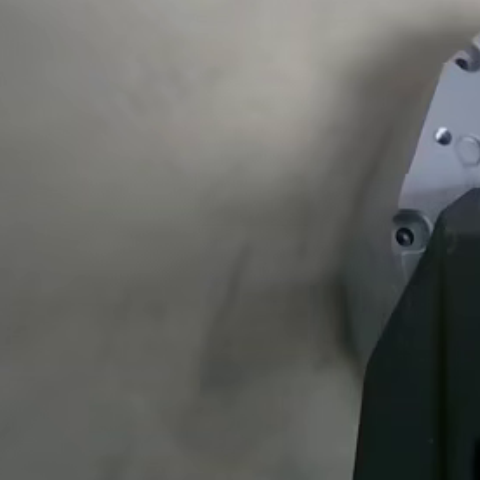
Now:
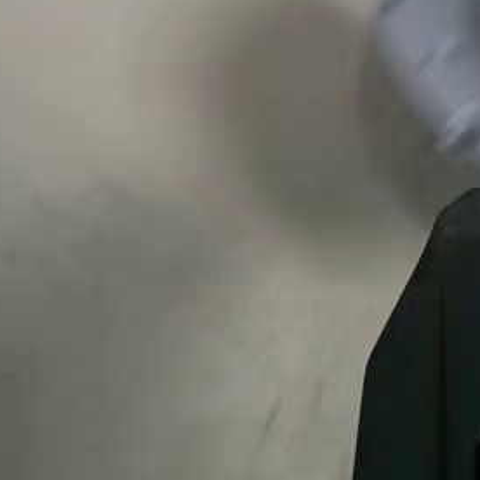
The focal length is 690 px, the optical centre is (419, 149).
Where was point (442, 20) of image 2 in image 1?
moved
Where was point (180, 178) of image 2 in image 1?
out of view
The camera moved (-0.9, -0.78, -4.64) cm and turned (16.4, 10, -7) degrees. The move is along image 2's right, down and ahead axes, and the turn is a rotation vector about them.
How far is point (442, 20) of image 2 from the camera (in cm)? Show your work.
Same point in image 1: it moved, so can't triangulate
Depth by eye ≈ 11.8 cm
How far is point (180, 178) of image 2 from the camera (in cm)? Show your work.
Same point in image 1: out of view, so can't triangulate
Depth by eye ≈ 16.8 cm
